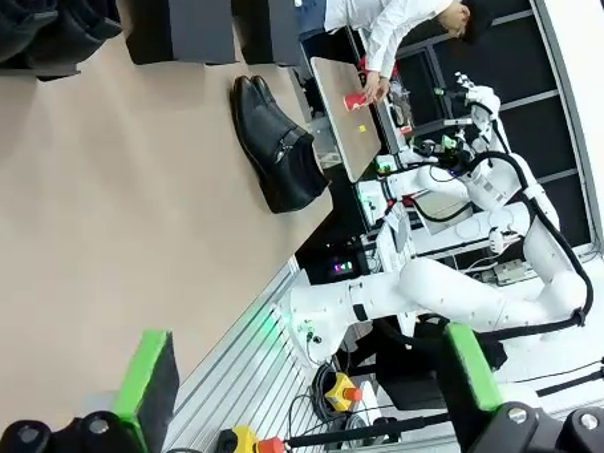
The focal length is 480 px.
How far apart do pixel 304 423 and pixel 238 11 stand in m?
0.95

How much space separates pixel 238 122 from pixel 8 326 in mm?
595

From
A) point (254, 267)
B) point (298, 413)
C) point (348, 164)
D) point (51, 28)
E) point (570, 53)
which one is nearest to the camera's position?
point (51, 28)

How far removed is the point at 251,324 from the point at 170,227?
465 mm

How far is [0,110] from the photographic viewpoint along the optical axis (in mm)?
373

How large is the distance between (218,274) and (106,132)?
25.7cm

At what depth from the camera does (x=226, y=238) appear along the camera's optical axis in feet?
2.38

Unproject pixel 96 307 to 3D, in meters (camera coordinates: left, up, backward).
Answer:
(0.201, -0.081, -0.440)

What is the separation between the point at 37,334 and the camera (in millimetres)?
366

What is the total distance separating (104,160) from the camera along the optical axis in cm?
50.4

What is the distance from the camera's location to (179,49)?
1.939ft

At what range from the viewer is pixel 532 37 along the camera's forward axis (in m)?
3.78

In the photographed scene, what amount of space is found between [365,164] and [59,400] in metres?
2.19

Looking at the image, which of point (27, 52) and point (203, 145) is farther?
point (203, 145)

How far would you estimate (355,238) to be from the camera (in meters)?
2.29

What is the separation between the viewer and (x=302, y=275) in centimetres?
129.0

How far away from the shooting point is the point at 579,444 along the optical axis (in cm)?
8.8

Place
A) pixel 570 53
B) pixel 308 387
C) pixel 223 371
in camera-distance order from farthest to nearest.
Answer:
pixel 570 53 → pixel 308 387 → pixel 223 371

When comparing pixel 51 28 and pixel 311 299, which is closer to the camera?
pixel 51 28

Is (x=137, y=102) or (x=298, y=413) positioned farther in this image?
(x=298, y=413)

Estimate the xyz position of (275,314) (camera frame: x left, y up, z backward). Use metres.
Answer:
(0.062, -0.206, -1.118)

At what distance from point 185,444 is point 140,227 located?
383mm

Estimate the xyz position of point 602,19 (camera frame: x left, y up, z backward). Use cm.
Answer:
(-257.2, 175.0, -329.4)
